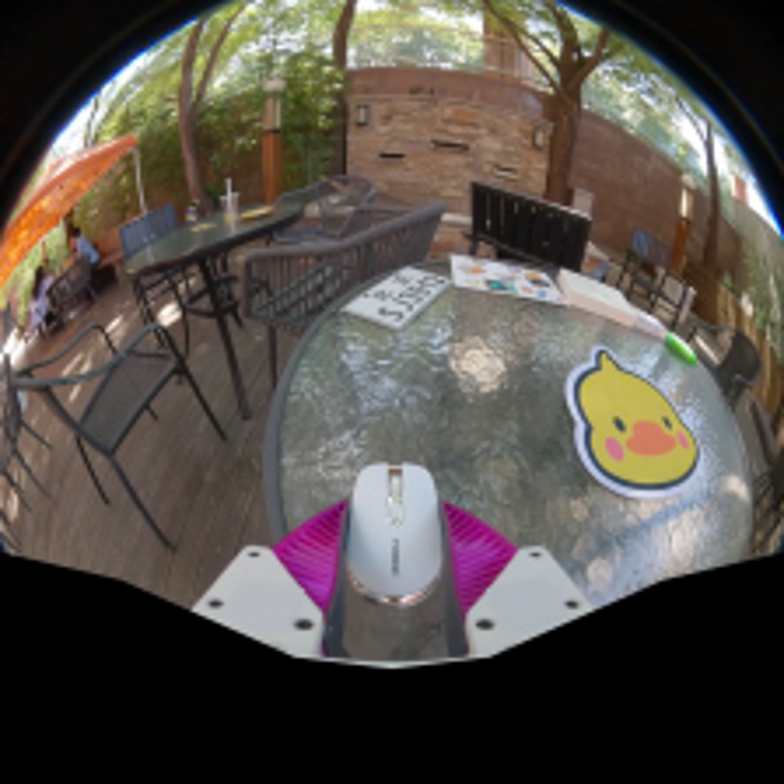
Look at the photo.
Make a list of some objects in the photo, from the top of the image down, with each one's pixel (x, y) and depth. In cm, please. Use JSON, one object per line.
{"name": "drink cup", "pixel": [229, 204], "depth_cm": 93.3}
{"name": "gray wicker chair", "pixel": [327, 208], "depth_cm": 208.1}
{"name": "white book", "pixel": [579, 292], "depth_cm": 44.6}
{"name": "white card with letters", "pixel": [397, 299], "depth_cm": 41.0}

